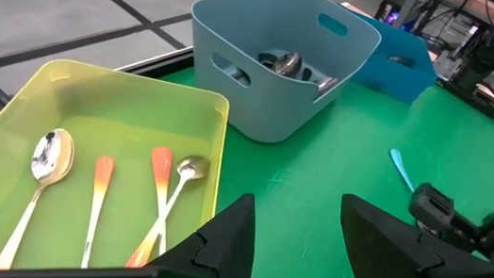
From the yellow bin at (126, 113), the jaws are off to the right as seen in the photo.
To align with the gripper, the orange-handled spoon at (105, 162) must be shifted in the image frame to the right.
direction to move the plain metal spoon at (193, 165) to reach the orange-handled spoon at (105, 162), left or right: left
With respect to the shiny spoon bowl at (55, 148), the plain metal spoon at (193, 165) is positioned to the right in the frame.
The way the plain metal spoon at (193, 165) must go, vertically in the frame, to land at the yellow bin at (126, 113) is up.
